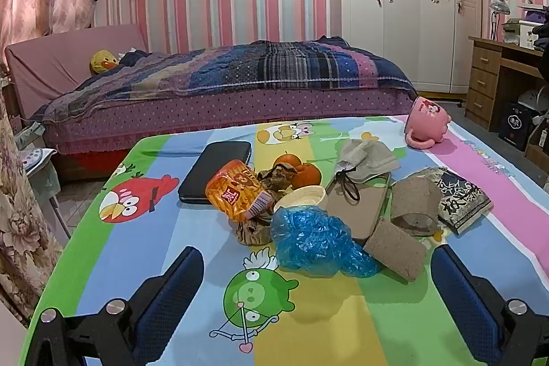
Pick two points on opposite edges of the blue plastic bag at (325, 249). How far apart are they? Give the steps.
Actual span ≈ 5.3 cm
Endpoints: (324, 275), (327, 214)
Apparent span = √((327 - 324)² + (275 - 214)²) = 61 px
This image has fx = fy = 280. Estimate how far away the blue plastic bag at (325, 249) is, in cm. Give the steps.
Distance = focal length × actual span / apparent span = 280 × 5.3 / 61 = 24.3 cm
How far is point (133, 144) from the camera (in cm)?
115.8
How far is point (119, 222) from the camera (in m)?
0.295
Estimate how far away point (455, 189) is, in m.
0.325
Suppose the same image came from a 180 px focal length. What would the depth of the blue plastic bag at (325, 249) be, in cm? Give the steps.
Distance = focal length × actual span / apparent span = 180 × 5.3 / 61 = 15.6 cm
